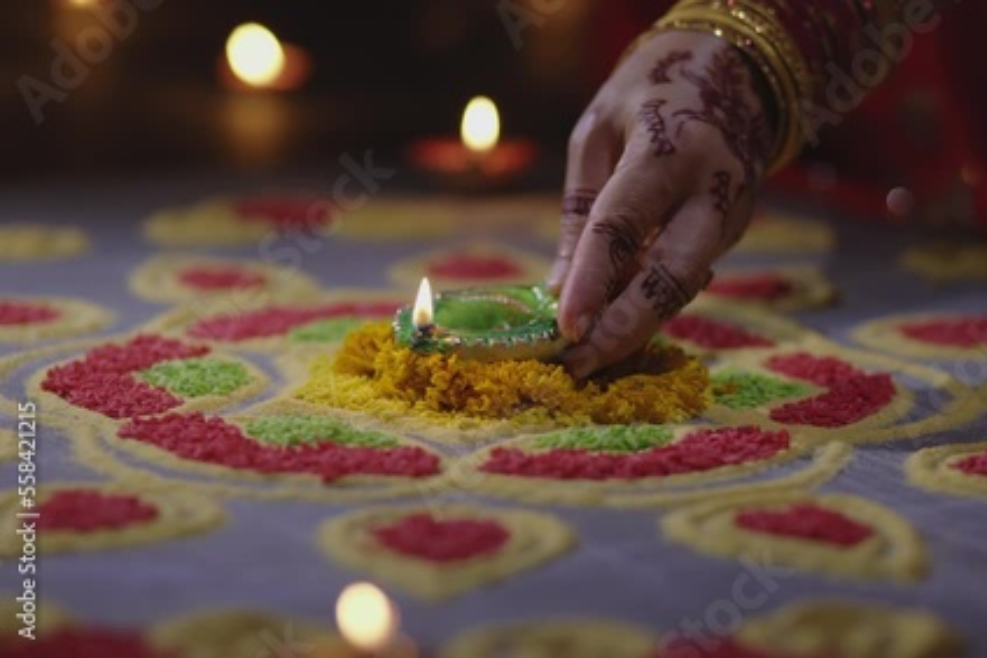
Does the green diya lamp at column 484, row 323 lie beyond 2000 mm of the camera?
no
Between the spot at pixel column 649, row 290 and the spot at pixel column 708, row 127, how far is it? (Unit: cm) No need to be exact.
8 cm
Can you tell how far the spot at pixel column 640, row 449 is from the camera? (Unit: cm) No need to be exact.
91 cm
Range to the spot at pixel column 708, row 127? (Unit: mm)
985 mm
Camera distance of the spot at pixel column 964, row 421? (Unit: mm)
975 mm
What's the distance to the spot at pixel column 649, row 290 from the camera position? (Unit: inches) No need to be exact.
37 in
